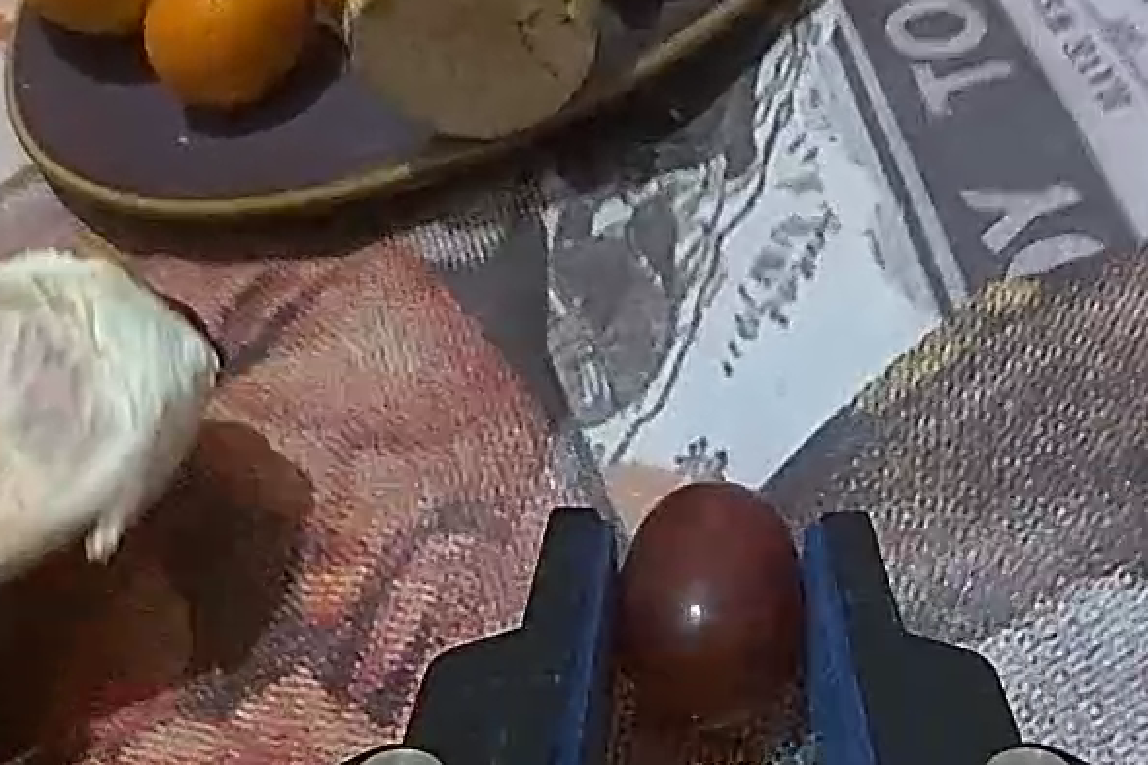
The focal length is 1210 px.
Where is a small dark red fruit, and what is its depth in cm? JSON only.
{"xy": [713, 590], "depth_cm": 11.6}
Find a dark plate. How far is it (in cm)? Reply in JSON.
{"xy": [107, 135], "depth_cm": 21.1}
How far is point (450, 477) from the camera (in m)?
0.151
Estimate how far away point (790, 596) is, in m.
0.118
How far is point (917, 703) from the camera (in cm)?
8.8
